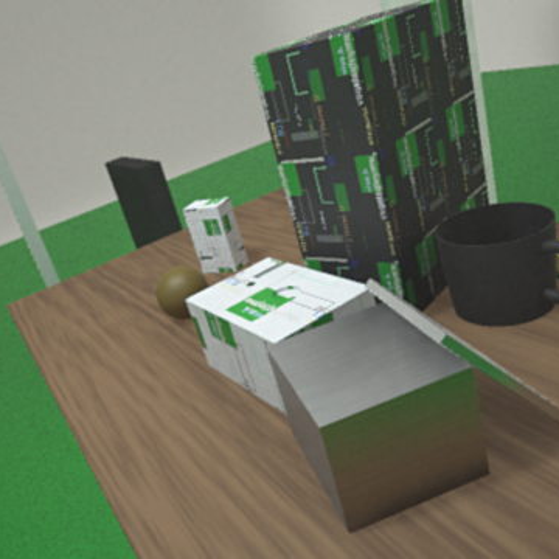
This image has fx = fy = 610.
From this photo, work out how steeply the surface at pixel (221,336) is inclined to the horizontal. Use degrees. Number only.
90
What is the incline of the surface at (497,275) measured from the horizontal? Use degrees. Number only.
86
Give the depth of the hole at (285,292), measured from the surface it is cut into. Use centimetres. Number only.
0.3
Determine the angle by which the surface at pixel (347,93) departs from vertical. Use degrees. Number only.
0
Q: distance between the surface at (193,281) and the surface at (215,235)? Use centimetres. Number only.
11.9
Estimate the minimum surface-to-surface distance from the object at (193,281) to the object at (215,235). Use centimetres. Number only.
7.8
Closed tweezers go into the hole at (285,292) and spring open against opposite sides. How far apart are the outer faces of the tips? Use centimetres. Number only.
2.3
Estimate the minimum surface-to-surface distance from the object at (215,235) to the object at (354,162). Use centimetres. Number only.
17.1
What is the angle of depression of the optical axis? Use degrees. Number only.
22
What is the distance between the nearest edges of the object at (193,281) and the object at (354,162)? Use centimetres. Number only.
12.2
